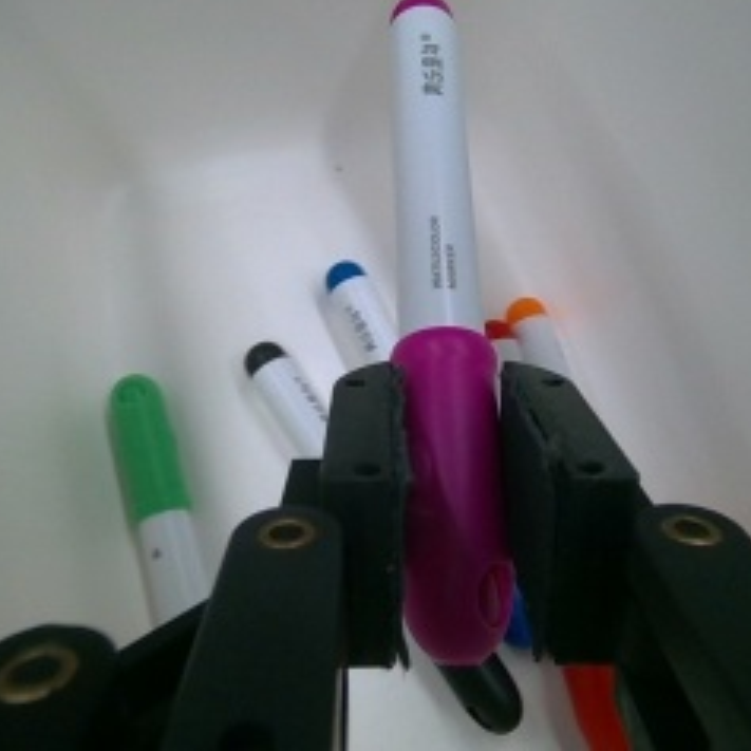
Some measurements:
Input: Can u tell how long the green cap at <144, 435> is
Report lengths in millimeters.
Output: 42mm end to end.
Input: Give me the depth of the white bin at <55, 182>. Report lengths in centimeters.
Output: 22.3cm from the camera.
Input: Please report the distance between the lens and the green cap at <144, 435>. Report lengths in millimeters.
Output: Somewhere near 205mm.
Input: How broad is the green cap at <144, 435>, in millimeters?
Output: Looks like 18mm.
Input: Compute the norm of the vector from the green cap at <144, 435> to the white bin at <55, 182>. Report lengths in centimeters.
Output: Around 9.0cm.
